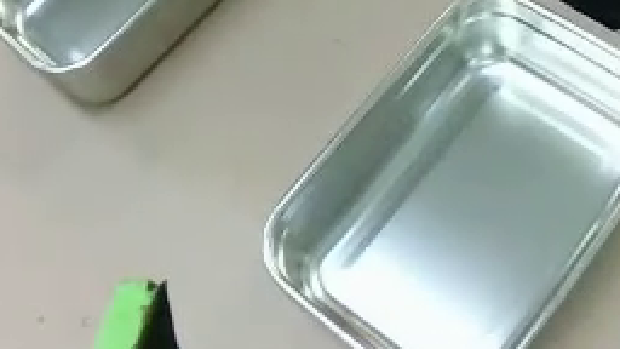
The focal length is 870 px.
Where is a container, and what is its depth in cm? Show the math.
Pixel: (449, 216)
Edges: (350, 342), (590, 37)
Span in the image = √((590 - 350)² + (342 - 37)²) = 388 px
Real span ≈ 18.8 cm
Distance = focal length · real span / span in the image = 870 · 18.8 / 388 = 42.2 cm
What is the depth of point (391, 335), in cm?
40.6
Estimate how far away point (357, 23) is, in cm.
50.4
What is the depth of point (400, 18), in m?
0.501
